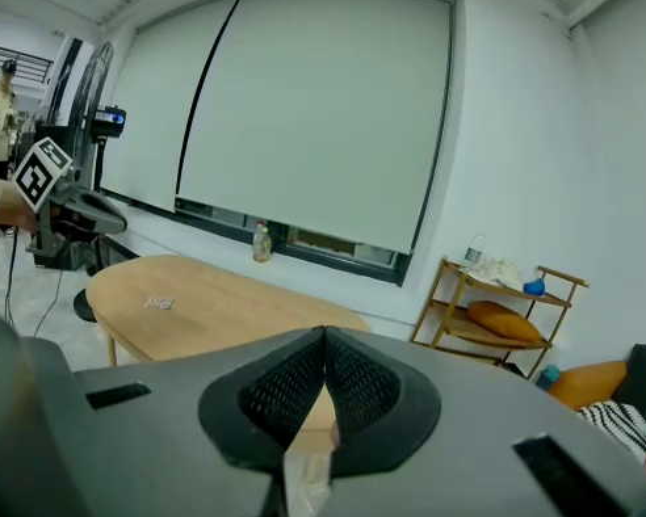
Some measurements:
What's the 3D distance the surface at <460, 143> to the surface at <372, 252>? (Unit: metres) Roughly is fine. 0.87
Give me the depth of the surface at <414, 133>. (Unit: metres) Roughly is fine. 0.93
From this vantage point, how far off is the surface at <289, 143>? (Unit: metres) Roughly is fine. 1.07
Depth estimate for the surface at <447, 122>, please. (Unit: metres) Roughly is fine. 0.85
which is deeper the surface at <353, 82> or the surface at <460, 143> surface at <353, 82>
